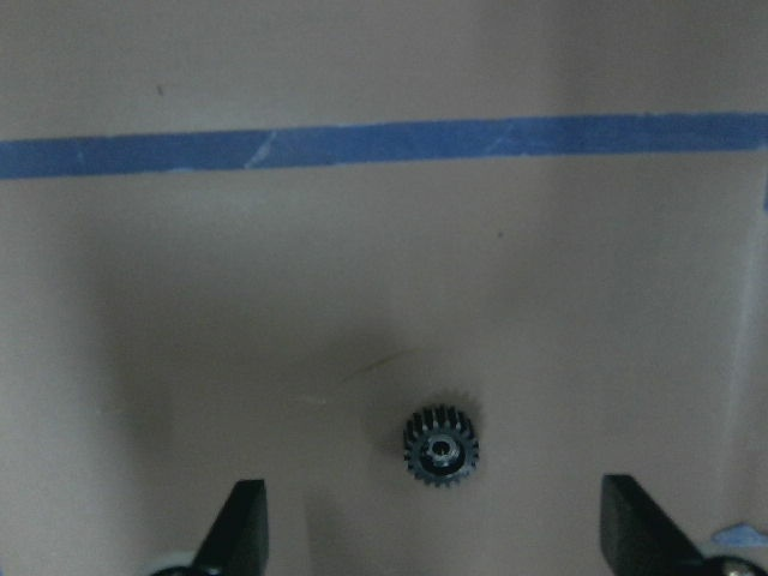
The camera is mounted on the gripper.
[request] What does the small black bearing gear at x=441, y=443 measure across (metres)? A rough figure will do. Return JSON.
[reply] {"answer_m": 0.02}
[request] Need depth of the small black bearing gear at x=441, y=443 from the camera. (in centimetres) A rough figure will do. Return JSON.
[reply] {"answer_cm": 16}
